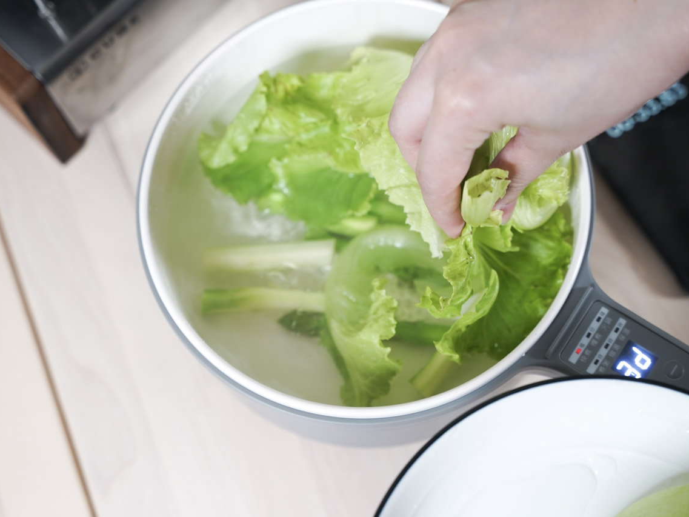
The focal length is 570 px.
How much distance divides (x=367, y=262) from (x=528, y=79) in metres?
0.25

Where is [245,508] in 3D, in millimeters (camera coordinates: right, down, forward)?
(-87, 219, 501)

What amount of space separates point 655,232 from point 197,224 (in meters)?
0.43

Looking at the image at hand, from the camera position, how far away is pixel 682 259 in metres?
0.52

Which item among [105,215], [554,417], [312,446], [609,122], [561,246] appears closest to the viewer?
[609,122]

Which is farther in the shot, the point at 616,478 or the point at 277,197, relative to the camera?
the point at 277,197

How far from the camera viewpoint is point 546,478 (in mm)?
351

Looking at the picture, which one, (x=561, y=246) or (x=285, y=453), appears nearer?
(x=561, y=246)

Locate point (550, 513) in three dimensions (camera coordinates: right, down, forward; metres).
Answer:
(0.13, 0.16, 0.35)

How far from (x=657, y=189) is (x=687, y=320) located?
13 cm

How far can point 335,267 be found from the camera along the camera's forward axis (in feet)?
1.64

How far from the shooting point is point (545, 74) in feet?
0.85

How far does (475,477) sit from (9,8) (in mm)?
575

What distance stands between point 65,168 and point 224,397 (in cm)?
32

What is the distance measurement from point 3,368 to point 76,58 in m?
0.31

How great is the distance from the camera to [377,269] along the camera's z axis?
0.49m

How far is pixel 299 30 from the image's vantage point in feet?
1.65

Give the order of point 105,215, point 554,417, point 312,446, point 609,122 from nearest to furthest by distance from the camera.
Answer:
point 609,122, point 554,417, point 312,446, point 105,215

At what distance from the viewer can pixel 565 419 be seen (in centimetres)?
33

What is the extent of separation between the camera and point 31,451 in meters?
0.54

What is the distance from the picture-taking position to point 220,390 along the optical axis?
0.54 meters

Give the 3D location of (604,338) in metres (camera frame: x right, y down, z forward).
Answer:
(0.17, 0.05, 0.37)

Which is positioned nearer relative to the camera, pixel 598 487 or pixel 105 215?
pixel 598 487
